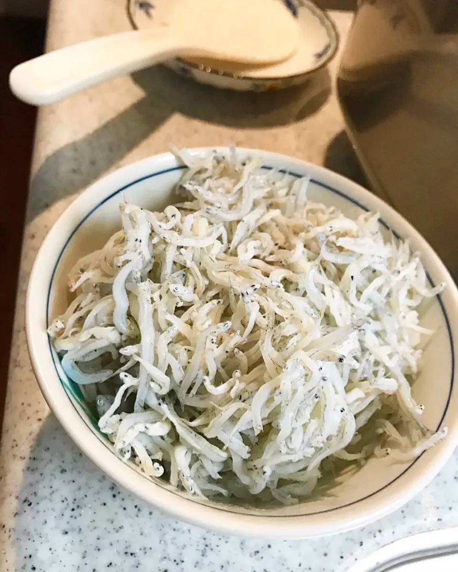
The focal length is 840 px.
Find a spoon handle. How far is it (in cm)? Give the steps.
Position in the image: (90, 64)
Edges: (9, 86), (179, 38)
Size in the image = sqrt((179 - 9)^2 + (86 - 38)^2) = 177 px
Physical size: about 6.7 cm
Depth = focal length * physical size / size in the image = 840 * 6.7 / 177 = 31.8 cm
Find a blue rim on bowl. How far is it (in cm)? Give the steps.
Position in the image: (80, 399)
Edges: (49, 290), (452, 373)
Size in the image = sqrt((452 - 49)^2 + (373 - 290)^2) = 411 px
Physical size: about 12.5 cm
Depth = focal length * physical size / size in the image = 840 * 12.5 / 411 = 25.5 cm
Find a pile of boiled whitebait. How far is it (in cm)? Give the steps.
Position in the image: (248, 337)
Edges: (71, 302), (414, 368)
Size in the image = sqrt((414 - 71)^2 + (368 - 302)^2) = 349 px
Physical size: about 11.2 cm
Depth = focal length * physical size / size in the image = 840 * 11.2 / 349 = 27.0 cm
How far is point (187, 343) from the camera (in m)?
0.267
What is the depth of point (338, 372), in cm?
27.2
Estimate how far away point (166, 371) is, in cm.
26.5
